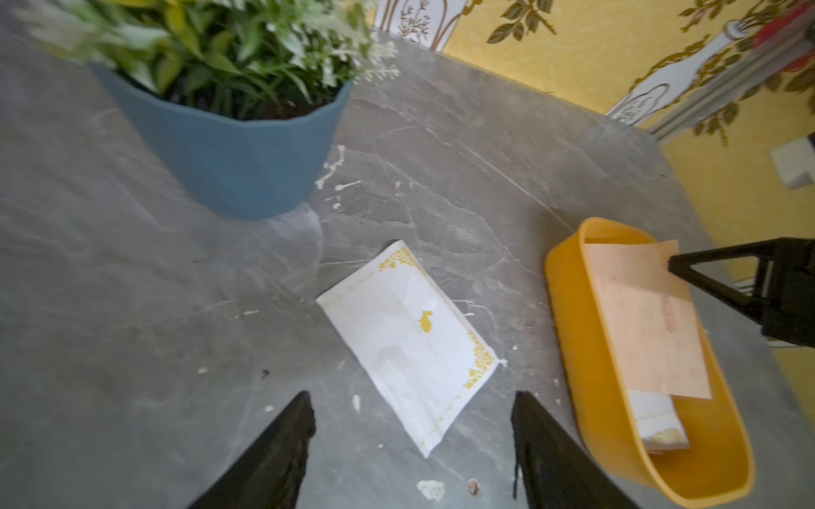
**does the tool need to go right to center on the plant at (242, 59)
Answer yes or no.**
no

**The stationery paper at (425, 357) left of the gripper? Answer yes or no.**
no

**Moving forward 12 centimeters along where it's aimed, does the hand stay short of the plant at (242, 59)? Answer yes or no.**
no

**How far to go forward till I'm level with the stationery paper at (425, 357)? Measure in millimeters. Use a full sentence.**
Only counting the approach direction, the stationery paper at (425, 357) is forward of the fingertip plane by 114 millimeters.

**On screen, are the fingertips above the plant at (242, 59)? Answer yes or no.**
No.

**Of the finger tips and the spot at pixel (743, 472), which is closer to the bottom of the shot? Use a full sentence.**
The spot at pixel (743, 472) is closer to the bottom edge than the finger tips.

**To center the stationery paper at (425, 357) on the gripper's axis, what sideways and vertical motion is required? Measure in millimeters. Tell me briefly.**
Go 14 millimeters to the right and 101 millimeters down.

